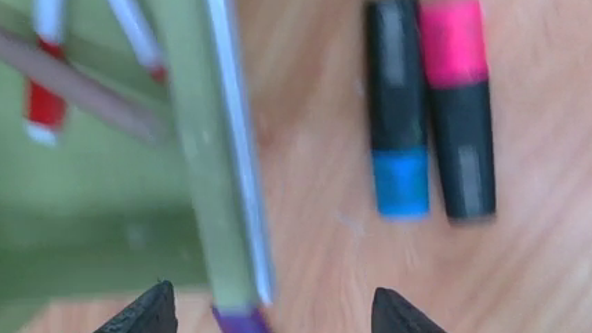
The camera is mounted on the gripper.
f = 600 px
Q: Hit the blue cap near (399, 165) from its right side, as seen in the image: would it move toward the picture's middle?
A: Yes
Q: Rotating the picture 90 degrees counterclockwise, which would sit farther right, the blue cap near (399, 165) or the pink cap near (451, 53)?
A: The blue cap
